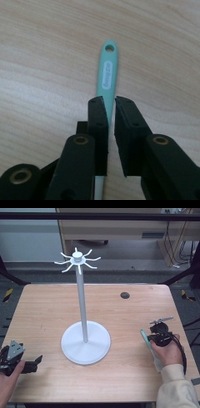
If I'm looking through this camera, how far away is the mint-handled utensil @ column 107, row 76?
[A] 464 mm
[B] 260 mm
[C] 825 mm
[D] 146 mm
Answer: [D] 146 mm
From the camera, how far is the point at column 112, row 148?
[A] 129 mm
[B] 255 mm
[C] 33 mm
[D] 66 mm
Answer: [A] 129 mm
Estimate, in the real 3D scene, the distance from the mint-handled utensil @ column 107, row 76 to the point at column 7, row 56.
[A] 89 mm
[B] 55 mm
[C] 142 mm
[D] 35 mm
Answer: [A] 89 mm
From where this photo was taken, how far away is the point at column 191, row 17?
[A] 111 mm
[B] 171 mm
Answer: [B] 171 mm
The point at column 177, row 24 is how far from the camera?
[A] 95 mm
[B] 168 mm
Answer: [B] 168 mm
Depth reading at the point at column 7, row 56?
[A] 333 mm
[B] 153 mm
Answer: [B] 153 mm
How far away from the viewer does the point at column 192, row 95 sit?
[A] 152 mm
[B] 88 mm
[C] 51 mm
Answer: [A] 152 mm
